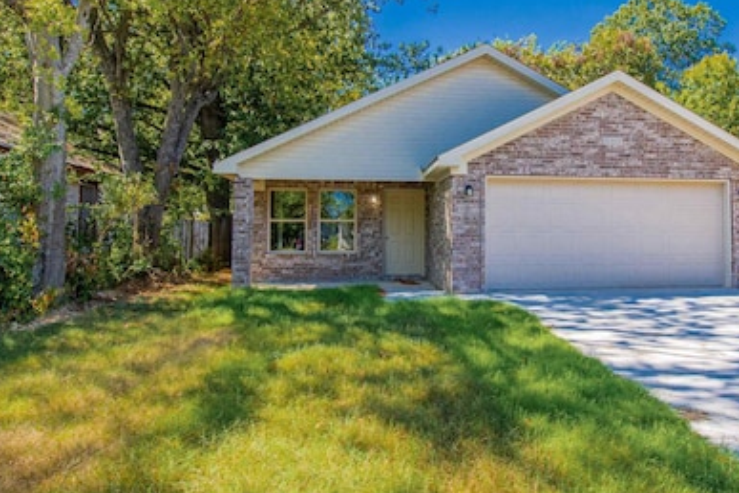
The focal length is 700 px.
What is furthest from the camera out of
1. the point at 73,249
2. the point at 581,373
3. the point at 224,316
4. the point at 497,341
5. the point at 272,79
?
the point at 272,79

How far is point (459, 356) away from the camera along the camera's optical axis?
6.75 metres

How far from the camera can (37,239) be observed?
1107 cm

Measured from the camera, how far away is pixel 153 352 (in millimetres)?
7371

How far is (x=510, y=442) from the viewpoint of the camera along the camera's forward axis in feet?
14.1

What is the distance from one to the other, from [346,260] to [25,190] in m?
7.69

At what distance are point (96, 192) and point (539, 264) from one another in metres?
14.3

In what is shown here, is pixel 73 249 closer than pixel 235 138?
Yes

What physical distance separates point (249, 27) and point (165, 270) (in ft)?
20.4

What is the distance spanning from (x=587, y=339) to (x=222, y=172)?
942cm

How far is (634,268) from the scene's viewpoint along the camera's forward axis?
13.5 meters

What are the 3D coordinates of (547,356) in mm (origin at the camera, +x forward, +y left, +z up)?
(6715, -1733, -1062)

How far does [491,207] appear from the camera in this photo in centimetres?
1318

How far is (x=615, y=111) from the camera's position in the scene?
13015mm

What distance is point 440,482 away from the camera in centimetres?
371

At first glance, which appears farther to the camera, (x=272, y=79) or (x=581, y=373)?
(x=272, y=79)

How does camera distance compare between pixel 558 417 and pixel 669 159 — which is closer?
pixel 558 417

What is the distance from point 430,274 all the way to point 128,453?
1228 cm

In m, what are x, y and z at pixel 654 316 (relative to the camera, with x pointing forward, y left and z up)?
(9.66, -4.08, -1.00)

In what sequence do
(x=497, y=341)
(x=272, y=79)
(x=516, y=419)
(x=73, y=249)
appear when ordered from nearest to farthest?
(x=516, y=419), (x=497, y=341), (x=73, y=249), (x=272, y=79)

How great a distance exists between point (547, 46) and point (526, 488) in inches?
1323

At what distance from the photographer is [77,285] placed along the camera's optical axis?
41.2 feet

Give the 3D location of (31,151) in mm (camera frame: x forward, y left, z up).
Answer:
(11062, 4989, 1453)
